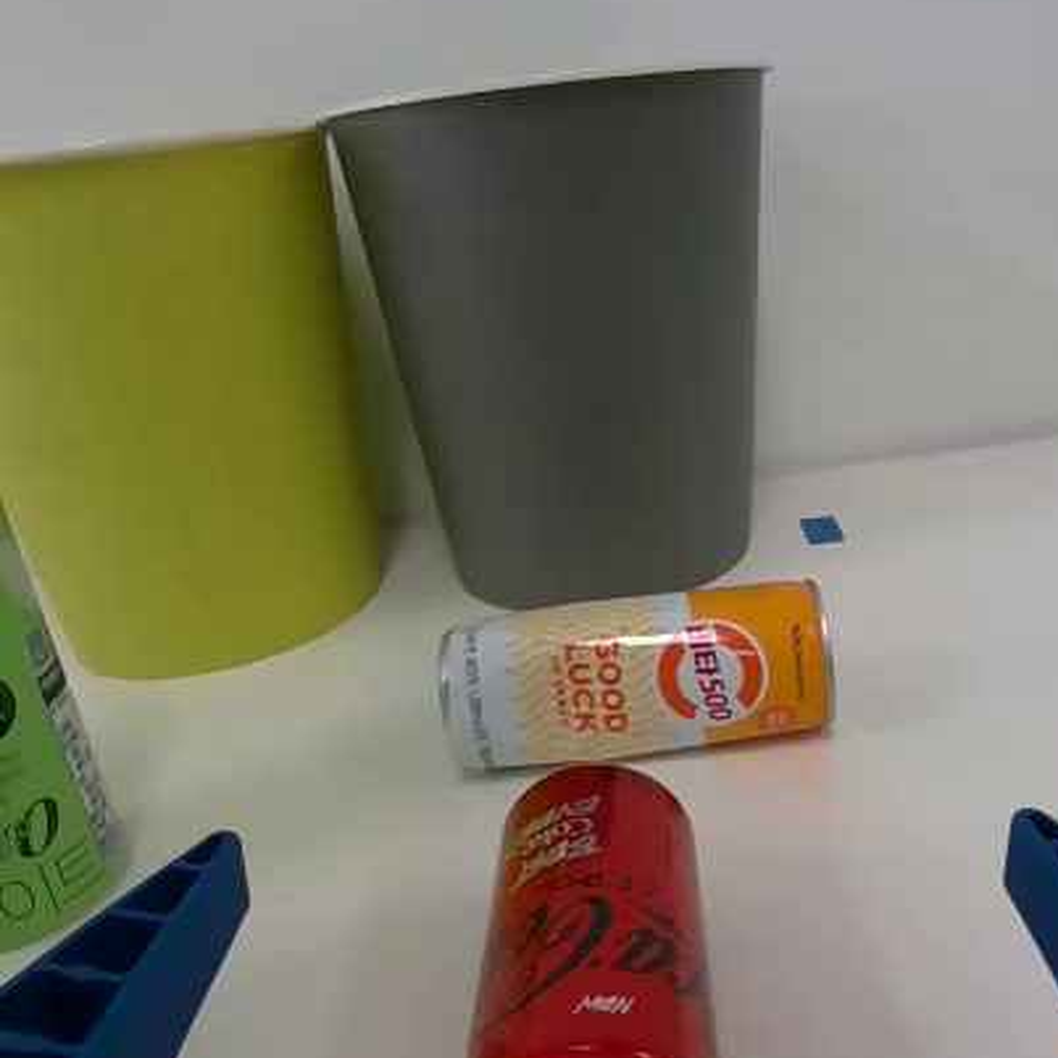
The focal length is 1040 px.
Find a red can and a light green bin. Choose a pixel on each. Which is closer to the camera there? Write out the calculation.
Red can: pixel (588, 1009), depth ≈ 19.4 cm
Light green bin: pixel (182, 406), depth ≈ 43.1 cm
Depths: 19.4 < 43.1
Answer: red can
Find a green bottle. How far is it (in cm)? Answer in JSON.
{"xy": [40, 772], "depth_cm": 30.6}
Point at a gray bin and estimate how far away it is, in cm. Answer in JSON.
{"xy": [561, 364], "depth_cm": 43.8}
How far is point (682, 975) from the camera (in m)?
0.21
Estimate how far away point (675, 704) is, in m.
0.35
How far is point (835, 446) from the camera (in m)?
0.64
